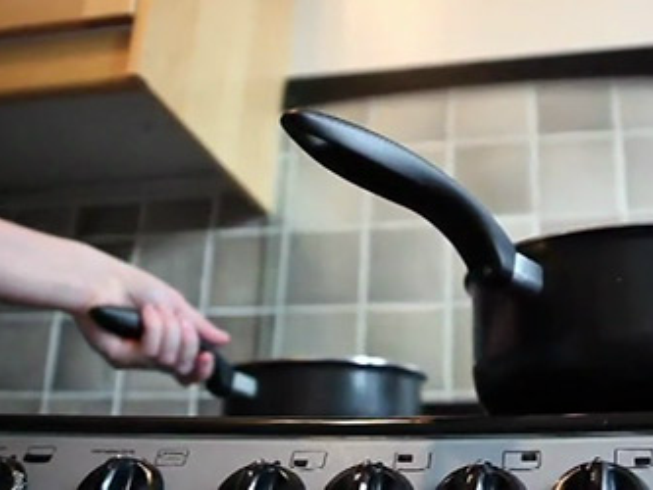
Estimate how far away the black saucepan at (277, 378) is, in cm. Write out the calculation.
Opposite edges: (92, 318), (422, 387)
True size ≈ 27.2 cm
Apparent size = sqrt((422 - 92)^2 + (387 - 318)^2) = 337 px
Focal length ≈ 980 px
Distance = focal length * true size / apparent size = 980 * 27.2 / 337 = 79.1 cm
